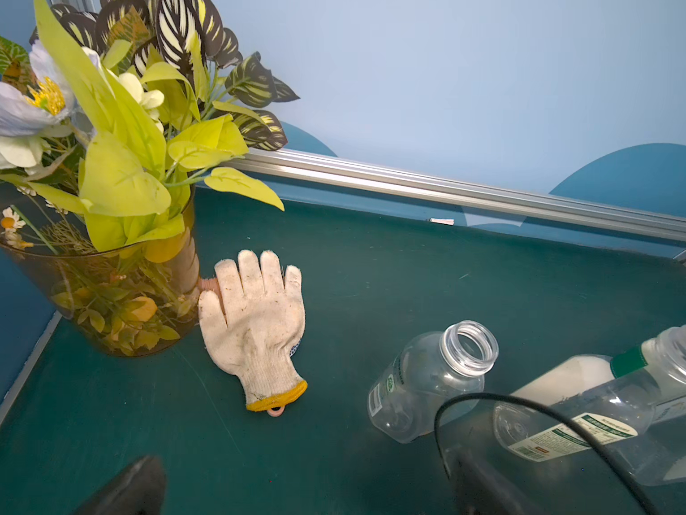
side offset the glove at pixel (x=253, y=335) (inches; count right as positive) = -2.5
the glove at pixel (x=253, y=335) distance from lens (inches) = 13.5
